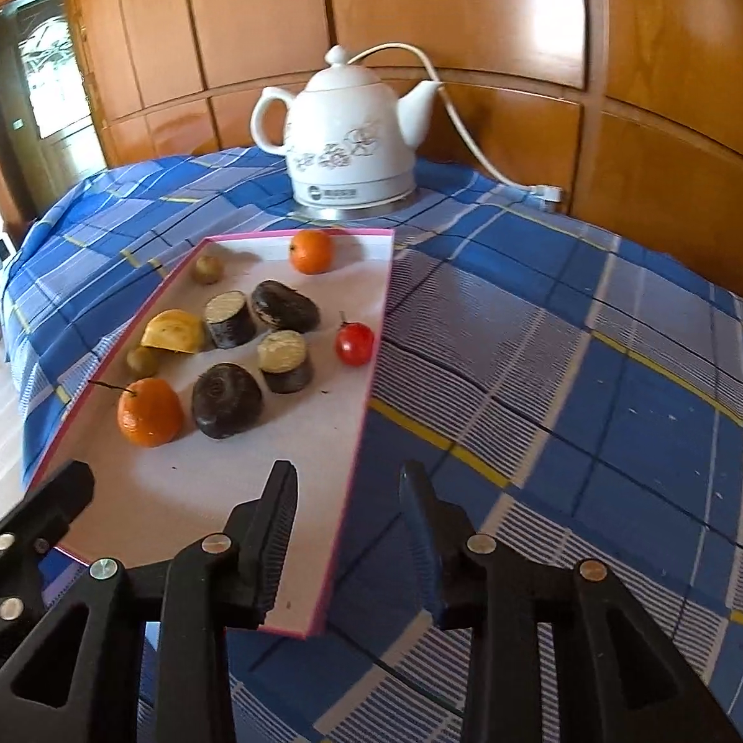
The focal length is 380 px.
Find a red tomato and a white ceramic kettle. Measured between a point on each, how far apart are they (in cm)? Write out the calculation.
Red tomato: at (354, 340), depth ≈ 22.7 cm
White ceramic kettle: at (350, 135), depth ≈ 32.8 cm
Difference in the image plane ≈ 21.4 cm
Depth difference = 32.8 - 22.7 = 10.1 cm
Total distance = √(difference in the image plane² + depth difference²) = √(21.4² + 10.1²) = 23.7 cm
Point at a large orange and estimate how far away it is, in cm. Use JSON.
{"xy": [150, 413], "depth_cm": 19.3}
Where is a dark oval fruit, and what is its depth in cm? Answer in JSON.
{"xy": [226, 402], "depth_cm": 19.9}
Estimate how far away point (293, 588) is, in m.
0.150
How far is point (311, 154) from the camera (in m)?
0.352
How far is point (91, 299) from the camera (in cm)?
34.8
